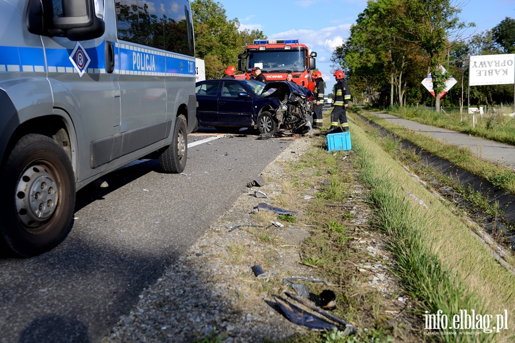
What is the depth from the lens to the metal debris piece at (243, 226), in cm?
473.0
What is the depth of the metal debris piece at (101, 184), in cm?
511.7
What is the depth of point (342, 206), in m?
5.85
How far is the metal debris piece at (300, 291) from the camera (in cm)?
334.2
